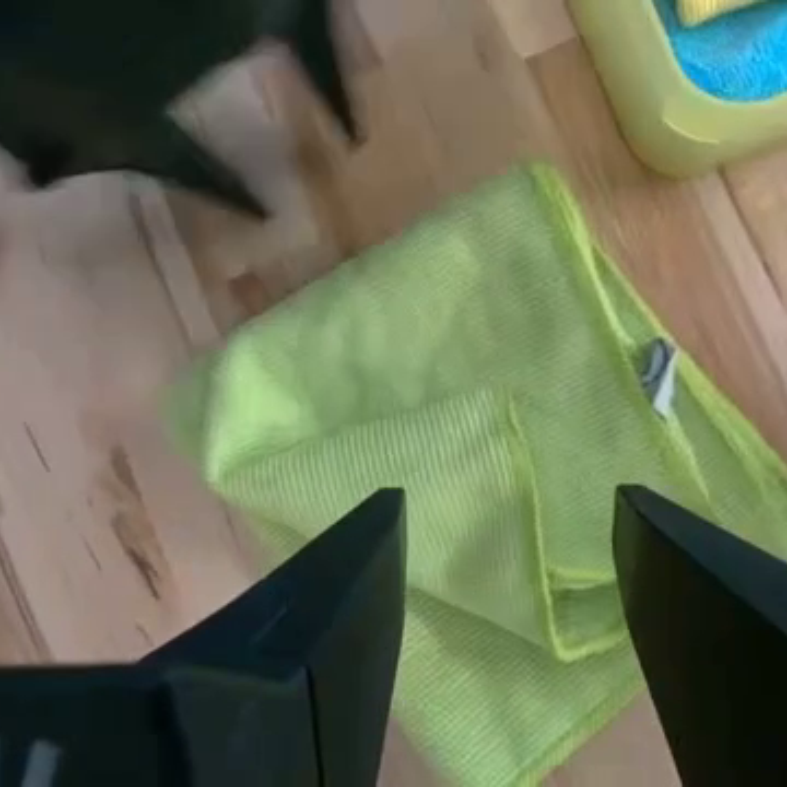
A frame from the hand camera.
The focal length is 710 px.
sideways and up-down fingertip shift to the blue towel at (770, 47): right: 8.8 centimeters; up: 8.0 centimeters
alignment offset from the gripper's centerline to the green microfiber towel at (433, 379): left: 1.5 centimeters; down: 2.1 centimeters
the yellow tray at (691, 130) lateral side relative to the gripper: right
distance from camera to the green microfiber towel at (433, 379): 23.2 centimeters
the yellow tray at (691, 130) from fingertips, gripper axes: right: 5.4 centimeters; up: 5.6 centimeters; forward: 10.5 centimeters
